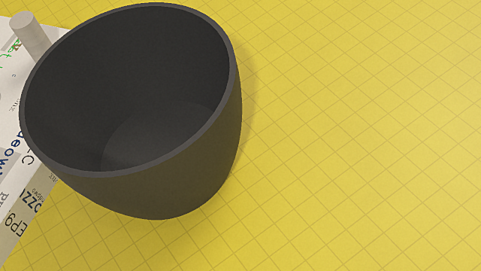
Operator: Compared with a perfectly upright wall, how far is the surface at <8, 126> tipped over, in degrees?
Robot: About 90°
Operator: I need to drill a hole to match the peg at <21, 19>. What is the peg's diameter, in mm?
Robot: About 15 millimetres
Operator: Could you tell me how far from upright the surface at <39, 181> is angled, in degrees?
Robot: About 0°
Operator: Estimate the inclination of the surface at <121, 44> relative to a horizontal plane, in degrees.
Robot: About 83°
